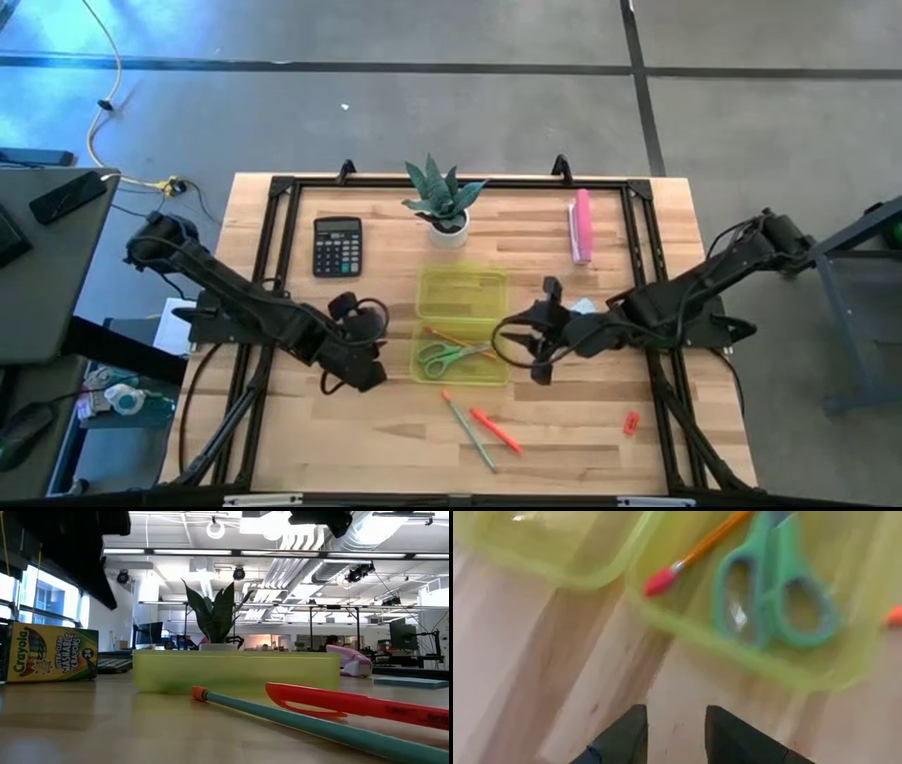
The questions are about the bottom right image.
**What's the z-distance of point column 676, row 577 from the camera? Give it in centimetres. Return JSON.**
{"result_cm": 23.3}

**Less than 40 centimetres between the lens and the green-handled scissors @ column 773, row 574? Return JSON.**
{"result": true}

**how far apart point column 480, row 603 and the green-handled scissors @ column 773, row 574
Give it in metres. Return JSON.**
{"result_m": 0.196}

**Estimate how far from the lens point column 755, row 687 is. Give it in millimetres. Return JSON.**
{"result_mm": 213}

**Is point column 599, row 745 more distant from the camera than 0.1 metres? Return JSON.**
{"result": false}

